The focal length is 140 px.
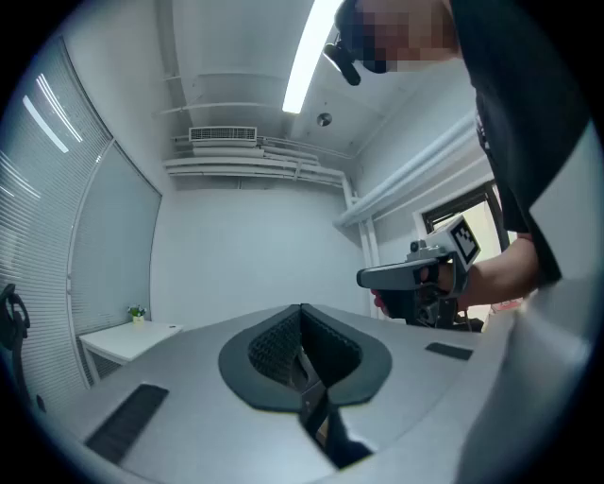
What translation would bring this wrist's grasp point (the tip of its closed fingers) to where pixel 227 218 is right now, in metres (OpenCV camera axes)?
(-1.092, -0.368, 1.865)

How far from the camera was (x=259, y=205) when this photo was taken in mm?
2175

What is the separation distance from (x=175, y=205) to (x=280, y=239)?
178.0 centimetres

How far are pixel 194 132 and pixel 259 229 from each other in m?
1.58

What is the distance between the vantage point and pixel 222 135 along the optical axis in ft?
4.57

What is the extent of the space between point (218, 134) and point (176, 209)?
1288mm

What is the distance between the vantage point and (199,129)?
49.54 inches

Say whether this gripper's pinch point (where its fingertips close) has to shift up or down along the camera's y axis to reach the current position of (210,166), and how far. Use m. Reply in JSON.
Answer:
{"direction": "up", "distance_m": 1.098}

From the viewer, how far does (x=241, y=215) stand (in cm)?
205.0

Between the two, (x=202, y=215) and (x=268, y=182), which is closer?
(x=202, y=215)

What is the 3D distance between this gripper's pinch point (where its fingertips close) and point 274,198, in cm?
235.0

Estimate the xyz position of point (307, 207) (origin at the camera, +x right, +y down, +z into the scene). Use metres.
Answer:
(0.115, -0.564, 2.432)

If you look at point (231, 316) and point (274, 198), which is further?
point (274, 198)

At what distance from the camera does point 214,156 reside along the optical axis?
159.7 cm

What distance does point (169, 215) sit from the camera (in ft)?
5.58

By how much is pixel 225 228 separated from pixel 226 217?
167 mm

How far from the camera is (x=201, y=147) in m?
1.47

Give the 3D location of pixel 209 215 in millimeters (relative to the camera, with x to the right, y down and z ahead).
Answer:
(-1355, -372, 1903)

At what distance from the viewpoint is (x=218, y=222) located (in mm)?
1916

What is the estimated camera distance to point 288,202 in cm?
234.6

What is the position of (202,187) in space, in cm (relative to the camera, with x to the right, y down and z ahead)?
(-159.7, -85.1, 197.1)

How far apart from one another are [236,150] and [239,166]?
255mm

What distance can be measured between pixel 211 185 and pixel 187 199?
45.5cm
